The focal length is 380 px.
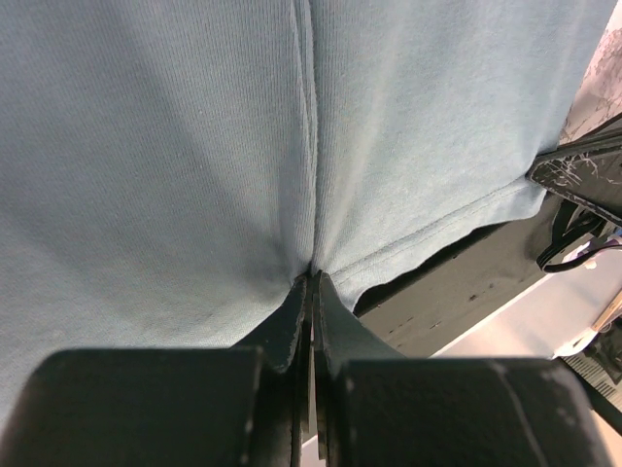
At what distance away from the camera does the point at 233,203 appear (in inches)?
4.43

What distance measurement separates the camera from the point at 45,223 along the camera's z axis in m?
0.089

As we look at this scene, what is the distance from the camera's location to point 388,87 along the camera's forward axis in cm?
11.5

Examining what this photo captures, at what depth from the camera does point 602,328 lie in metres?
0.690

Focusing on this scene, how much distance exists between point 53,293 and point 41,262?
0.011 meters

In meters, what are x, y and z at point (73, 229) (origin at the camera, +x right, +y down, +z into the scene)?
(-0.060, -0.002, 0.093)

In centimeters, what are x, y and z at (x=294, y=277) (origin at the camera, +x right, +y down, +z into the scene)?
(-0.8, 1.6, 14.2)

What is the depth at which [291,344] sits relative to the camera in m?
0.081

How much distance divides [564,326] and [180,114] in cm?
59.9

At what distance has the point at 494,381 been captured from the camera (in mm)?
32

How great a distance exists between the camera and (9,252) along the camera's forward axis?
0.089m

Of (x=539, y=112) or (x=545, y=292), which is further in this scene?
(x=545, y=292)

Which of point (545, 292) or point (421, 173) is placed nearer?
point (421, 173)

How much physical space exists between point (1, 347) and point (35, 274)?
0.087 feet

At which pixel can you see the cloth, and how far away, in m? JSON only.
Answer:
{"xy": [195, 146], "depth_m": 0.096}

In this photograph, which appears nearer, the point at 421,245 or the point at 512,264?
the point at 421,245

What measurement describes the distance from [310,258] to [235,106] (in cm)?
6.4

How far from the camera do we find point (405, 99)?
0.122 metres
